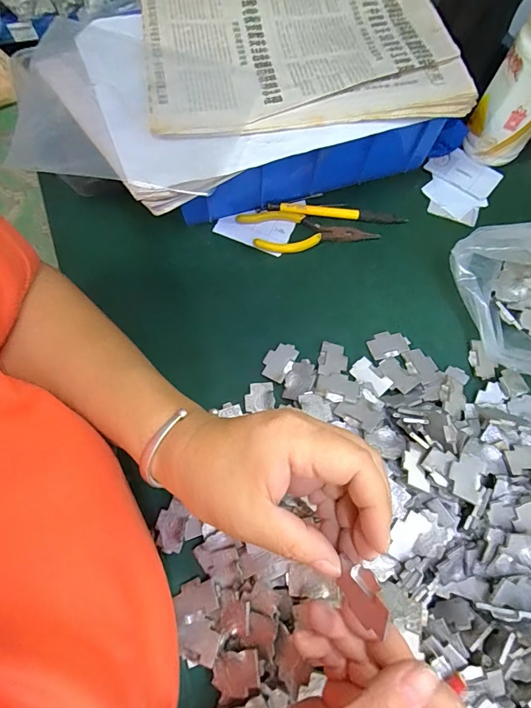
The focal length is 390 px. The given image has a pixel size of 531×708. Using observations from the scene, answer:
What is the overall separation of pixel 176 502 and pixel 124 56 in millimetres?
378

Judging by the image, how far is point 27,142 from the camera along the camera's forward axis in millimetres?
355

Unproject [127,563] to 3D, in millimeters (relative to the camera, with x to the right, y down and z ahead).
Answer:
(-76, 116, 218)

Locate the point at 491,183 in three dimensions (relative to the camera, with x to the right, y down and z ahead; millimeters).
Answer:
(245, -185, 428)

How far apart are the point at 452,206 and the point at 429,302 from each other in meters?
0.12

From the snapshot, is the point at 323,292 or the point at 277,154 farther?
the point at 323,292

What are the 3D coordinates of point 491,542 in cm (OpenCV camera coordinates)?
(16.5, 13.7, 28.7)

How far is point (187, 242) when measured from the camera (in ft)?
1.32

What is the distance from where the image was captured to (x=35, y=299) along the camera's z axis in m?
0.25

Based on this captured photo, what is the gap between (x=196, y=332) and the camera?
0.38m

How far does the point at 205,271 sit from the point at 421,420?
0.24 metres

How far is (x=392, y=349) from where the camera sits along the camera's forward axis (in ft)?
1.19

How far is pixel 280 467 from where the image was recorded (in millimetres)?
185

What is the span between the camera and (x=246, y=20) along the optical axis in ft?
1.17

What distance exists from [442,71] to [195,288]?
0.947ft

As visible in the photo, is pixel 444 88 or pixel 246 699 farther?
pixel 444 88

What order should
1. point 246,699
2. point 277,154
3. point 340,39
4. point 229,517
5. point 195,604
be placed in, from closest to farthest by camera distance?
point 229,517 → point 246,699 → point 195,604 → point 277,154 → point 340,39

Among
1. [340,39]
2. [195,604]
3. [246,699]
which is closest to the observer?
[246,699]

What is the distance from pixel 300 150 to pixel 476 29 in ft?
0.68

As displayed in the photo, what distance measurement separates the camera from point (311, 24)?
1.196 ft

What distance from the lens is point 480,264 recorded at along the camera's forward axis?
34.8 centimetres

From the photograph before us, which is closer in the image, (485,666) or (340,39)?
(485,666)

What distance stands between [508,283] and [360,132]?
7.87 inches
